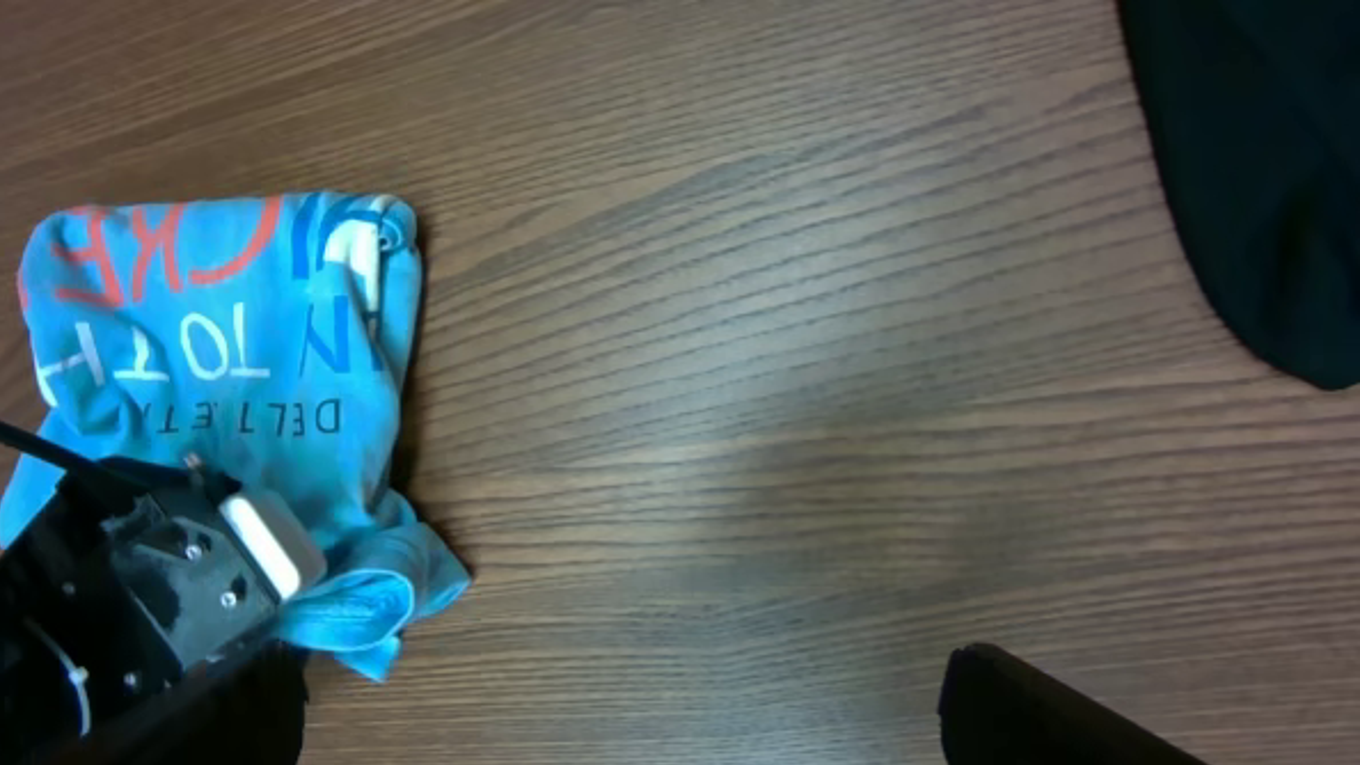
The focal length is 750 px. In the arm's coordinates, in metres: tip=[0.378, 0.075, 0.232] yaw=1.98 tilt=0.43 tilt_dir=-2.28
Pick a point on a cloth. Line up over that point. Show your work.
Cloth: at (223, 310)
Where the gripper would land: (730, 462)
Gap right in the image ≈ -0.227 m
Gap up in the image ≈ 0.067 m
Image right, in the arm's axes = (cos(yaw), sin(yaw)) = (cos(1.98), sin(1.98)) = (-0.398, 0.917)
Image up, in the arm's axes = (-sin(yaw), cos(yaw)) = (-0.917, -0.398)
Move = gap right × image right + gap up × image up = -0.227 × (-0.398, 0.917) + 0.067 × (-0.917, -0.398) = (0.029, -0.235) m
Target = tip + move = (0.378, 0.075) + (0.029, -0.235) = (0.407, -0.160) m
Length of the move = √(0.029² + (-0.235)²) = 0.237 m
Lined up before moving (within 0.02 m)? 0.237 ≥ 0.02, so no
